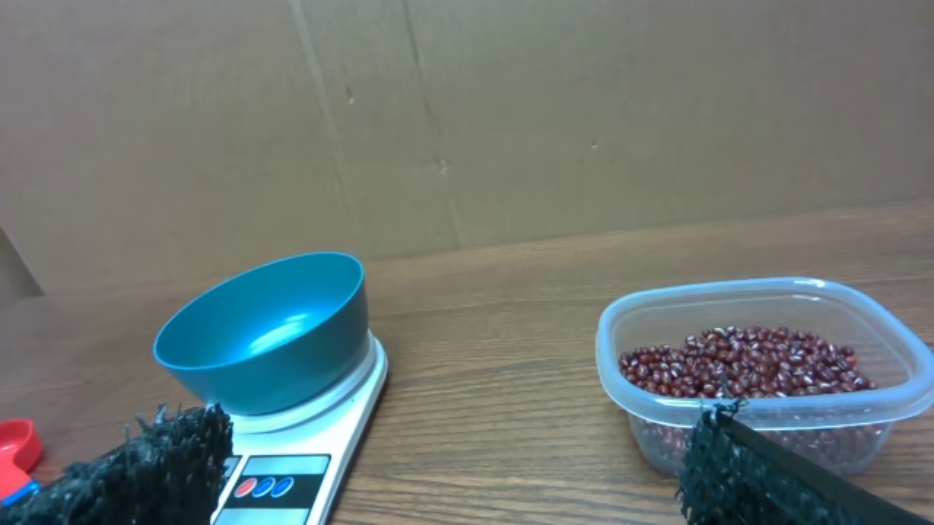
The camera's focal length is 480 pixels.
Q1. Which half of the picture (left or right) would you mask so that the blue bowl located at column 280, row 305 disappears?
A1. left

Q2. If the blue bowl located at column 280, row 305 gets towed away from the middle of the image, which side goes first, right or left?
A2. left

